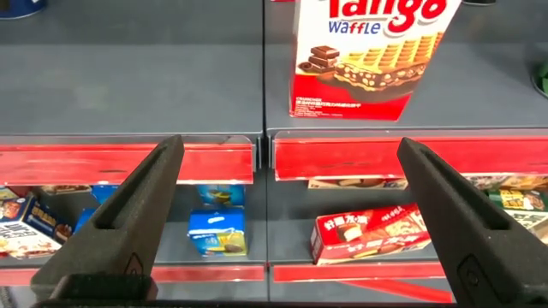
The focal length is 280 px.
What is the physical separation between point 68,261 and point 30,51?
0.374m

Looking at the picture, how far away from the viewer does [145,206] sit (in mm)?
85

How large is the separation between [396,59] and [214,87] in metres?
0.167

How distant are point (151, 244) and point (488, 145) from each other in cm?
28.4

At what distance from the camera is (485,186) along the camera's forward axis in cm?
51.4

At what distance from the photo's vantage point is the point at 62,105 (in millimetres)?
268

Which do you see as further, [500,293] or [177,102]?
[177,102]

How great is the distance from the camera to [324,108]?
0.781 ft

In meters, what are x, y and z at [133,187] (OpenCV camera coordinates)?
(-0.045, 0.011, 0.090)

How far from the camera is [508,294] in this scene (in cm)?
6.6

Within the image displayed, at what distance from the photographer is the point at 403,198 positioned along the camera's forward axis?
61.7 cm

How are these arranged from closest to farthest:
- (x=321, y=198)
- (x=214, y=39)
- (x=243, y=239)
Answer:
(x=214, y=39) → (x=243, y=239) → (x=321, y=198)

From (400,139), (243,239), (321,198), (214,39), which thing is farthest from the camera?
(321,198)

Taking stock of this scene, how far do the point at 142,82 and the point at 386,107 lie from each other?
0.780 ft

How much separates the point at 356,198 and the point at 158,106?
1.592 feet

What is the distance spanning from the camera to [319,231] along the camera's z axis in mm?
496

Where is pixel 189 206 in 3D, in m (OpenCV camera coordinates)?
(-0.181, 0.116, 0.610)

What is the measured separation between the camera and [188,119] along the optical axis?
254 mm

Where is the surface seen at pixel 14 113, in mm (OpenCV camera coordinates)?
(-245, -38, 263)

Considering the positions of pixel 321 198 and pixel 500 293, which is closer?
pixel 500 293

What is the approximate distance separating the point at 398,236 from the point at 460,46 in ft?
1.076

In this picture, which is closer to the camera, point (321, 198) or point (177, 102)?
point (177, 102)

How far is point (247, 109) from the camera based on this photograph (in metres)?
0.261
